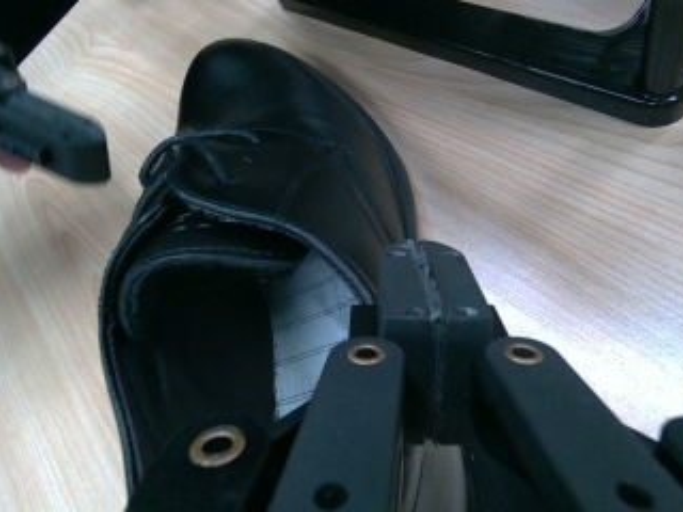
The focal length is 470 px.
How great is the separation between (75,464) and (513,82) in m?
0.290

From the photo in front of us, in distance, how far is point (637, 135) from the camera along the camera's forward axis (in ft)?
0.589

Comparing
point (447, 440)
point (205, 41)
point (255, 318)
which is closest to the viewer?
point (447, 440)

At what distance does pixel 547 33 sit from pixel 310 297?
0.532 ft

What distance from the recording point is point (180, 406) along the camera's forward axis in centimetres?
19.1

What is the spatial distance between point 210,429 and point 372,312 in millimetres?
41

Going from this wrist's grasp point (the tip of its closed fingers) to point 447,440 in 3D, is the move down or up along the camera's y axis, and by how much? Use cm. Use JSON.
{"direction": "down", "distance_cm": 2.8}

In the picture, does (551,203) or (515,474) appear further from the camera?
(551,203)

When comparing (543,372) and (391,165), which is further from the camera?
(391,165)

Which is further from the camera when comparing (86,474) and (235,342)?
(86,474)

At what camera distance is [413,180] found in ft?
0.723

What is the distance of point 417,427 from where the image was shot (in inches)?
3.27

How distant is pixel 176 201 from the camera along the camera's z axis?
5.43 inches

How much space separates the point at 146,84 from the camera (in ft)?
1.199

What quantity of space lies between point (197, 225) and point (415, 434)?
8.5 centimetres

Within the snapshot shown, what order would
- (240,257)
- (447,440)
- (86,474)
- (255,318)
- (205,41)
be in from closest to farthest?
(447,440)
(240,257)
(255,318)
(86,474)
(205,41)

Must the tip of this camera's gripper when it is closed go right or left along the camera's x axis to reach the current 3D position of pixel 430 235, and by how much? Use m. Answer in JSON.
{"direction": "right", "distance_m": 0.022}

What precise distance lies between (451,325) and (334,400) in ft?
0.088

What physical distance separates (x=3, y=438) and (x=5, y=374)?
4.0 centimetres

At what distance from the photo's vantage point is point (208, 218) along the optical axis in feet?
0.444

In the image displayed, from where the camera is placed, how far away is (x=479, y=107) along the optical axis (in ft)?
0.722

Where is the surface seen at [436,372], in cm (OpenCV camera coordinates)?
(1.7, 2.1, 8.1)

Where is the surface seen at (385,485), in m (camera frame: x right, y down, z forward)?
(0.005, 0.024, 0.048)

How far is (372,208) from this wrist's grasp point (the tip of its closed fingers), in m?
0.060

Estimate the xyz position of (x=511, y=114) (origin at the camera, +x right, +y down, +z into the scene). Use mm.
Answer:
(79, -66, 210)

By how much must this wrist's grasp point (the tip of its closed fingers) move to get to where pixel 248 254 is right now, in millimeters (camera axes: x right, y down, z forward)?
(-43, -7, 20)

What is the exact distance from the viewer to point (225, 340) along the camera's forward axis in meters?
0.202
